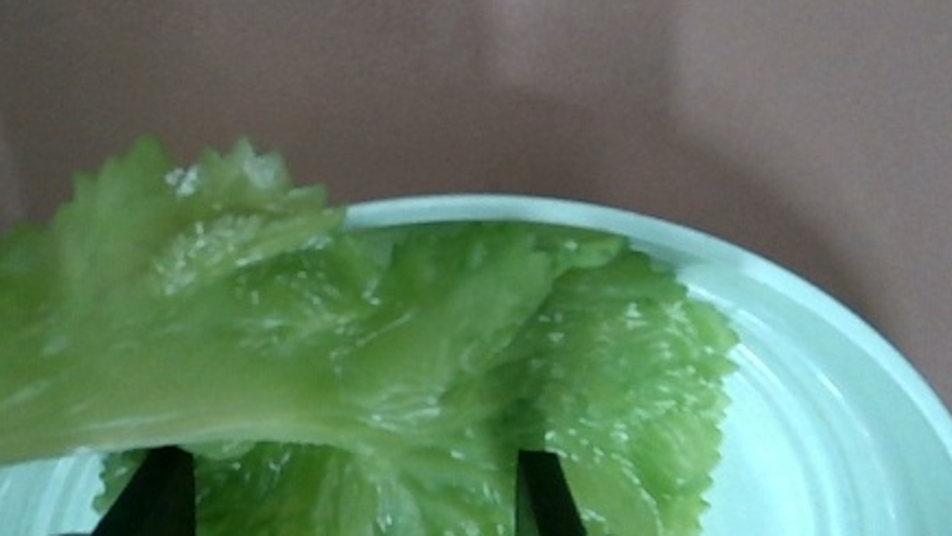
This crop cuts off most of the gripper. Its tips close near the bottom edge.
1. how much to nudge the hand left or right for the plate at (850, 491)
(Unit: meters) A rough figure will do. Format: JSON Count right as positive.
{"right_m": 0.09}
